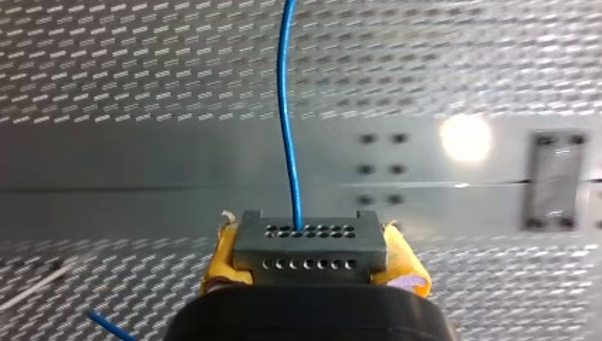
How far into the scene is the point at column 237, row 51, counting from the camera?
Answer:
16.0 inches, roughly.
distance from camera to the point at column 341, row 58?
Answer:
Looks like 16.0 inches.
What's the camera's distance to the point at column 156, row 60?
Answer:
I'd estimate 16.1 inches.
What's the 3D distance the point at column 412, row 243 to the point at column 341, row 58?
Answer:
Around 7.7 inches, point to point.
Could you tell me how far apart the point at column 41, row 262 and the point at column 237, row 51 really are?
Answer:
I get 11.5 inches.
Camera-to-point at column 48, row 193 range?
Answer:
I'd estimate 16.9 inches.
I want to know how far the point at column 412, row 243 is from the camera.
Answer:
17.1 inches or so.
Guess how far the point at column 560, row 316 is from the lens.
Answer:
The depth is 17.5 inches.
